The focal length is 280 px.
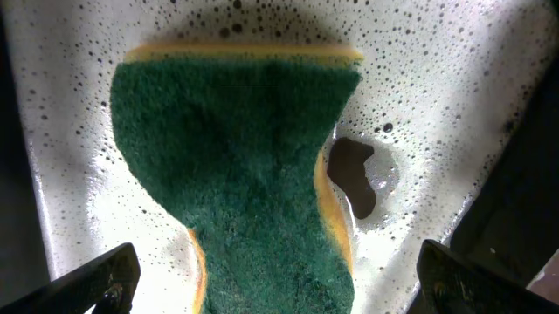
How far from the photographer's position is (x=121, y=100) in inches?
2.96

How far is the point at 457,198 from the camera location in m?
0.123

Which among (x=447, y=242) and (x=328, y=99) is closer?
(x=328, y=99)

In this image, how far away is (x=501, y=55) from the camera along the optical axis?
0.099m

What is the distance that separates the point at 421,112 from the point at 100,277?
11.7 cm

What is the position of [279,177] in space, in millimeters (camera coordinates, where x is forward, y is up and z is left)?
(84, -6, 0)

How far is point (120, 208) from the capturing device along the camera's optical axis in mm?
117

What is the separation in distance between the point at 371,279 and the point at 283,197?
85 millimetres

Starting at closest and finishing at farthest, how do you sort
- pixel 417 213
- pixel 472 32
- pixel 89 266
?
pixel 89 266 < pixel 472 32 < pixel 417 213

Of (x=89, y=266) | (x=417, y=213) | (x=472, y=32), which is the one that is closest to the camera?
(x=89, y=266)

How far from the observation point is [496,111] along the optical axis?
10.7 cm

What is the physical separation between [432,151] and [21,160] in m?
0.156

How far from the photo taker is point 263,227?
8.8 centimetres

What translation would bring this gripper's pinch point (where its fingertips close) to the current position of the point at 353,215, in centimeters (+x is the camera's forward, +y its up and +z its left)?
(2.8, 0.9, -3.2)

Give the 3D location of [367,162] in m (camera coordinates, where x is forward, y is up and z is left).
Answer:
(0.113, -0.002, -0.035)

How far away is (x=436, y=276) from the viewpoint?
85 mm

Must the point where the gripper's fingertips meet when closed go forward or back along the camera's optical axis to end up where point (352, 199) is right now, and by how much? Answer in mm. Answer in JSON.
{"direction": "forward", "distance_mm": 25}

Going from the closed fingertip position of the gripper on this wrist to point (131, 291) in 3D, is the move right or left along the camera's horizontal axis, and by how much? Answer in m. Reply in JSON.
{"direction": "left", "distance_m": 0.048}

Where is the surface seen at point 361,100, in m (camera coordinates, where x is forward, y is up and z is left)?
(0.103, 0.021, -0.029)

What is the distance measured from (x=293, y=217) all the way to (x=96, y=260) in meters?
0.057

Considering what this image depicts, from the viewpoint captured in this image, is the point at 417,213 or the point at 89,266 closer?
the point at 89,266

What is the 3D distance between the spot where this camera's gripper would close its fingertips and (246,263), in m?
0.010

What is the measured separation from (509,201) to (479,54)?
0.062 metres

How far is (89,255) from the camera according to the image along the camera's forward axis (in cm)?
12.5

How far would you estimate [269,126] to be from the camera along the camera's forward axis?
0.078 metres

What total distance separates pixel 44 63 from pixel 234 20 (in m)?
0.064

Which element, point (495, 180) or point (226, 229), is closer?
point (226, 229)
